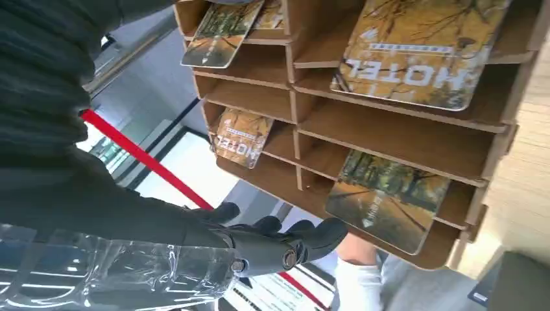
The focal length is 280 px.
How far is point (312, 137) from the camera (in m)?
0.182
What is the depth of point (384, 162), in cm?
15.2
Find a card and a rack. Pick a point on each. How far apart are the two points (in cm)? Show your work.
Card: pixel (386, 195), depth: about 14.5 cm
Rack: pixel (451, 144), depth: about 12.6 cm
Gap in the image plane: about 3.4 cm
Depth gap = 14.5 - 12.6 = 1.9 cm
Total distance = sqrt(gap in the image plane^2 + depth gap^2) = sqrt(3.4^2 + 1.9^2) = 3.9 cm
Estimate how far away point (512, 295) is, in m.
0.280
